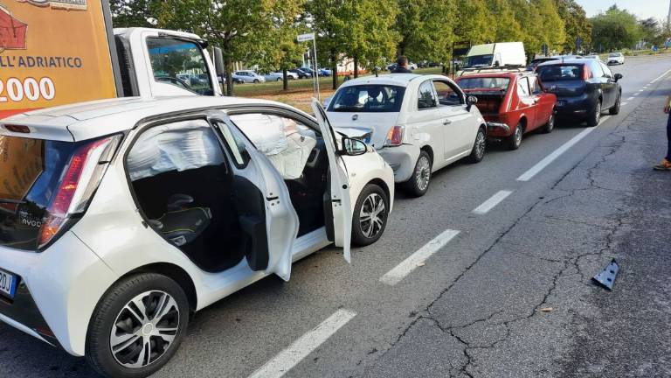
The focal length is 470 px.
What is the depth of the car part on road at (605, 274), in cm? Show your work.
Edges: (595, 283), (618, 262)
Real span: about 25.9 cm
Span in pixels = sqrt((618 - 595)^2 + (283 - 262)^2) = 31 px
Depth = focal length * real span / span in pixels = 470 * 25.9 / 31 = 392.7 cm
